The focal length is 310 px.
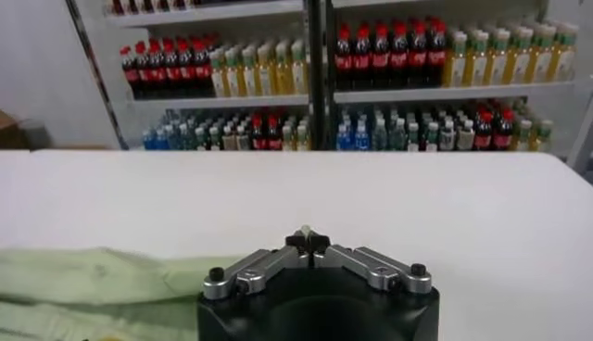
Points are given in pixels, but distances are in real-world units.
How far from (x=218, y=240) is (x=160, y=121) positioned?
1408 millimetres

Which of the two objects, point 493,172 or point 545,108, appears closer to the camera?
point 493,172

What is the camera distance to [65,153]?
0.740 meters

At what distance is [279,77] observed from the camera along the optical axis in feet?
4.294

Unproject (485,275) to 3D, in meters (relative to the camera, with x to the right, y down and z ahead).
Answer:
(0.208, 0.113, 0.340)

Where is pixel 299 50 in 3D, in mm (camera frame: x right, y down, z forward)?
(-1, -504, 1250)

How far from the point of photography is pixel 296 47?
1252 mm

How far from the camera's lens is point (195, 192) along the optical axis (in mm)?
541

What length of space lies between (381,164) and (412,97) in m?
0.765

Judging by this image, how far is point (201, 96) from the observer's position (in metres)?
1.383

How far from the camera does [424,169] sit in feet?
1.793

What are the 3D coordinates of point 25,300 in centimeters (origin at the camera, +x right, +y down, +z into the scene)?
(-32.8, 15.1, 36.5)

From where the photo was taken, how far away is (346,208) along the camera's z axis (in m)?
0.465

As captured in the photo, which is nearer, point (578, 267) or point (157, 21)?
point (578, 267)

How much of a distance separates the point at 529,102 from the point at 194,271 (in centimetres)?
168.2

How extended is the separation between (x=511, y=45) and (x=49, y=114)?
9.618ft

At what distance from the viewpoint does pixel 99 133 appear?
233.8 cm

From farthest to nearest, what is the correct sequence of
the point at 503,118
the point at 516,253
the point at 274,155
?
1. the point at 503,118
2. the point at 274,155
3. the point at 516,253

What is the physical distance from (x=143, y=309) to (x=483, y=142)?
4.368 ft

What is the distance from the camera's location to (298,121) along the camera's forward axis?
1.492m

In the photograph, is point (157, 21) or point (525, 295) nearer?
point (525, 295)

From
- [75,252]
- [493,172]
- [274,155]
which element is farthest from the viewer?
[274,155]

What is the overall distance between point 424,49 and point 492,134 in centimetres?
44.7
